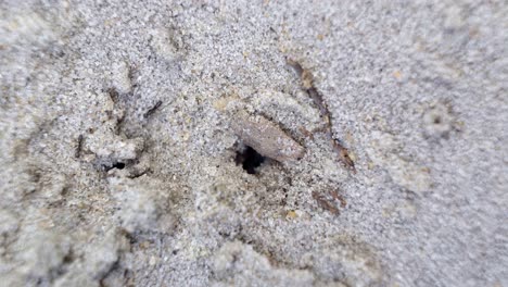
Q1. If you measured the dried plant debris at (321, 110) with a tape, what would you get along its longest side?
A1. 3.5 cm

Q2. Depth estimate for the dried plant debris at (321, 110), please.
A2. 13.3 cm

